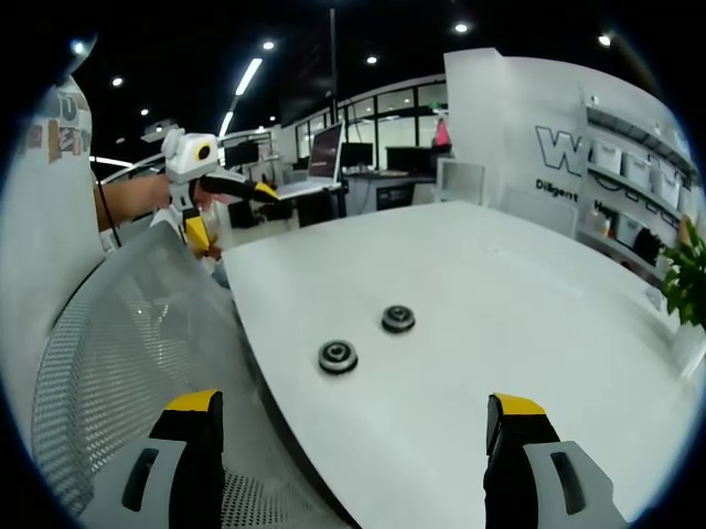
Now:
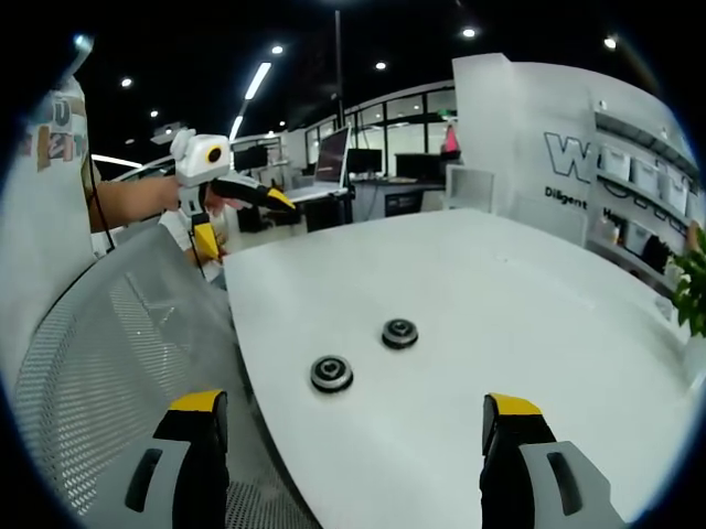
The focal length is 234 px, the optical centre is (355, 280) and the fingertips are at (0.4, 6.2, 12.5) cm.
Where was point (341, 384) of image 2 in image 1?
[347, 366]
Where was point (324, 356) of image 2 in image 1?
[331, 341]
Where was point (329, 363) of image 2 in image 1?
[335, 346]
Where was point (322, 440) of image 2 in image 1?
[332, 418]
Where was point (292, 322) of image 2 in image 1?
[296, 311]
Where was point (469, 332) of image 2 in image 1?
[462, 319]
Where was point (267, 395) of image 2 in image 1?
[276, 378]
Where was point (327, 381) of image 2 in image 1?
[333, 364]
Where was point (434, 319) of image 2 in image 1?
[429, 308]
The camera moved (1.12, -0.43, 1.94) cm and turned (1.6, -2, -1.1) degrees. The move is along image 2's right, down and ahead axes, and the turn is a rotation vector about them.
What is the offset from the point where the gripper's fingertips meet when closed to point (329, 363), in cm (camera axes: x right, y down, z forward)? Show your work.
Match in image 1: (335, 346)
Lens distortion: small
With the camera's turn undone = (335, 346) rotated by (-1.6, 2, 1.1) degrees = (342, 353)
Parallax in x = 342 - 329 = 13 px
Pixels from centre = 342 - 355 = -13 px
Depth = (focal length * move right - pixels from centre * move ahead) / parallax = (234 * 1.12 - (-13) * 1.94) / 13 = (262.08 - (-25.22)) / 13 = 287.3 / 13 = 22.1 cm
Right of the camera ~ -2.6 cm
Down from the camera ~ 8.3 cm
From the fingertips = (right, down, depth) - fingertips = (-2.6, 8.3, 22.1) - (0.4, 6.2, 12.5) = (-3.0, 2.1, 9.6) cm
Between the fingers? no
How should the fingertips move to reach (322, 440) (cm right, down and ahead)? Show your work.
Match in image 1: (332, 418)
Lens distortion: too large to triangulate
Depth by eye ~ 16.9 cm
Right of the camera ~ -2.9 cm
Down from the camera ~ 14.1 cm
From the fingertips = (right, down, depth) - fingertips = (-2.9, 14.1, 16.9) - (0.4, 6.2, 12.5) = (-3.3, 7.9, 4.4) cm
Between the fingers? no
